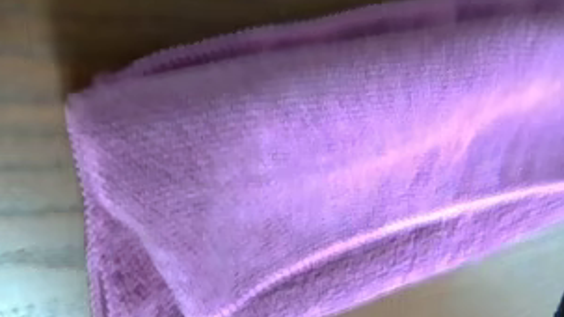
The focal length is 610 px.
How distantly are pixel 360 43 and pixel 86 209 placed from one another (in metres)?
0.096

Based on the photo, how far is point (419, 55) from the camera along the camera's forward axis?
0.190 m

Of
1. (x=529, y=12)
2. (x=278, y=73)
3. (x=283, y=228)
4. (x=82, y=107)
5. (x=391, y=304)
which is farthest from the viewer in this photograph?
(x=391, y=304)

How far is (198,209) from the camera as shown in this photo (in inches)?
6.36

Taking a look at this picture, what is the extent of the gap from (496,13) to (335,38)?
0.072m

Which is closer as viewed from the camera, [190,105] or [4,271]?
[190,105]

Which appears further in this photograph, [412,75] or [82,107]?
[412,75]

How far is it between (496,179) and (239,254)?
0.113 m

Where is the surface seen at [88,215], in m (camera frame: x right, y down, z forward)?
(-0.053, 0.015, 0.166)

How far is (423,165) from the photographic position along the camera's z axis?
21.2 centimetres

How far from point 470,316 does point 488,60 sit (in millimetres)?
147

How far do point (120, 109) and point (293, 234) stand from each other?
0.072 metres

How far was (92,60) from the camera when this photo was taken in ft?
0.548

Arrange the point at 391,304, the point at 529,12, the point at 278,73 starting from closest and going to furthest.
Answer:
the point at 278,73 < the point at 529,12 < the point at 391,304

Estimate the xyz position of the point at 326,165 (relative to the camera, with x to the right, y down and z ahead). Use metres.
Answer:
(0.013, 0.002, 0.184)

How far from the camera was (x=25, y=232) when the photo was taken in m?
0.174

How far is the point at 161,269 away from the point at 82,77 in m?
0.057

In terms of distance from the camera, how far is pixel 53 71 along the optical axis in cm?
16.3

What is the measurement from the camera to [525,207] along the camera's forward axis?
25.5 centimetres

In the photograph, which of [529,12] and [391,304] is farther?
[391,304]

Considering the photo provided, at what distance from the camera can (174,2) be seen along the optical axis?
0.173 m

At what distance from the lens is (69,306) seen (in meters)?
0.189

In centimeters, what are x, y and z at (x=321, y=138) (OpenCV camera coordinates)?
(1.1, -0.6, 17.6)
